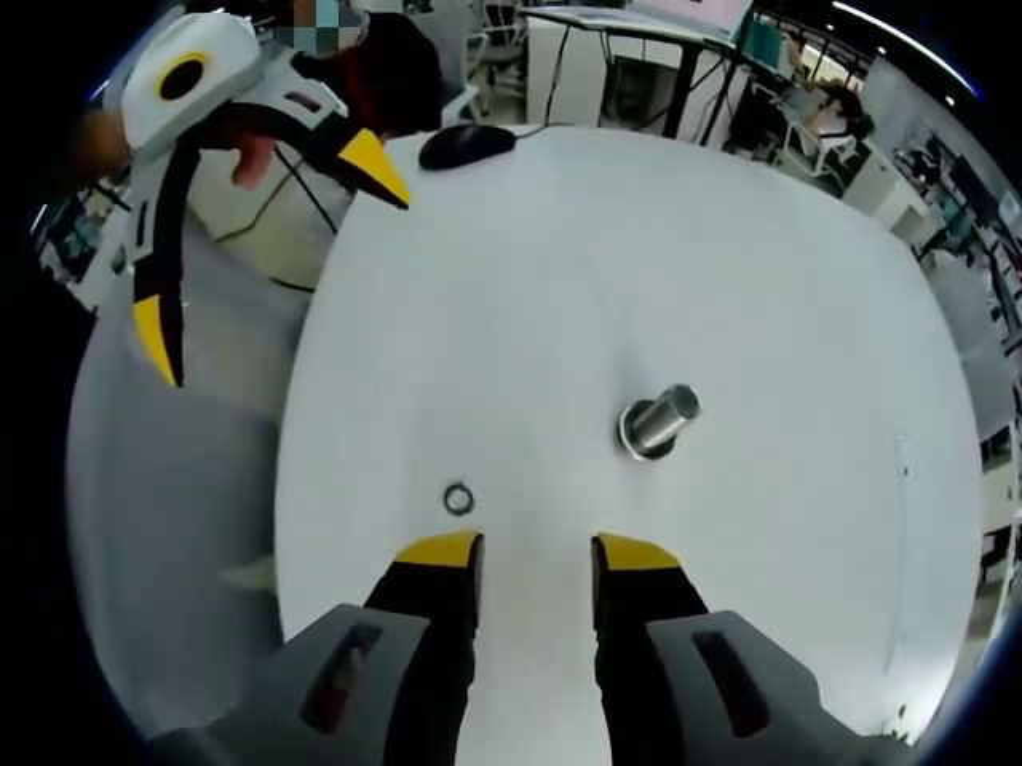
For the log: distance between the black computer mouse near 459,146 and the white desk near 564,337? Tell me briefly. Best guess: 251 mm.
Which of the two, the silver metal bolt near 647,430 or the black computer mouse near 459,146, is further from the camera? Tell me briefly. The black computer mouse.
